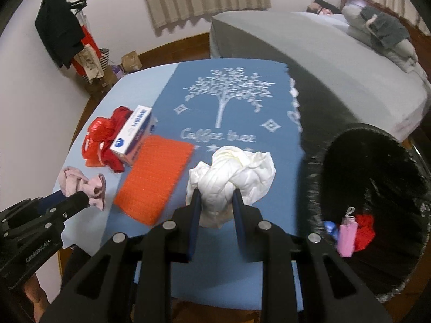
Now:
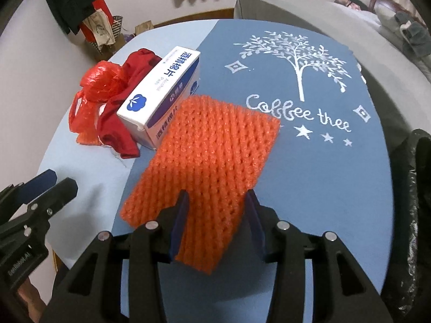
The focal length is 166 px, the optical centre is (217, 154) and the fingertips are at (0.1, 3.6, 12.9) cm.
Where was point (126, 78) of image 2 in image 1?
[113, 126]
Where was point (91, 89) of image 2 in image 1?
[94, 134]
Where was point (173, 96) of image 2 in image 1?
[138, 137]
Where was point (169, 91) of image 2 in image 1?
[135, 135]
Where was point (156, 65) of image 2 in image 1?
[128, 120]
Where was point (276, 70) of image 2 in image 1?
[206, 106]
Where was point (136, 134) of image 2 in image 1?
[121, 159]
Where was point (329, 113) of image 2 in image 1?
[238, 132]
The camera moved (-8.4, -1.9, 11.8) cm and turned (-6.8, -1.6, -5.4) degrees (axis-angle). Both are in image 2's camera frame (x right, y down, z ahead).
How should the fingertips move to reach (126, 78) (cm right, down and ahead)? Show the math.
Same point in image 1: (113, 126)
Lens distortion: too large to triangulate
Estimated depth ≈ 14.5 cm
Right of the camera ≈ -9.7 cm
Down from the camera ≈ -8.2 cm
Offset = (right, down, depth) - fingertips = (-9.7, -8.2, 14.5) - (0.1, 3.6, 12.9) = (-9.8, -11.8, 1.6) cm
Would closing now pinch that exact spot? no
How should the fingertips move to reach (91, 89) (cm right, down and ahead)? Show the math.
Same point in image 1: (94, 134)
Lens distortion: too large to triangulate
Estimated depth ≈ 12.6 cm
Right of the camera ≈ -13.1 cm
Down from the camera ≈ -6.8 cm
Offset = (right, down, depth) - fingertips = (-13.1, -6.8, 12.6) - (0.1, 3.6, 12.9) = (-13.2, -10.4, -0.3) cm
Would closing now pinch that exact spot? no
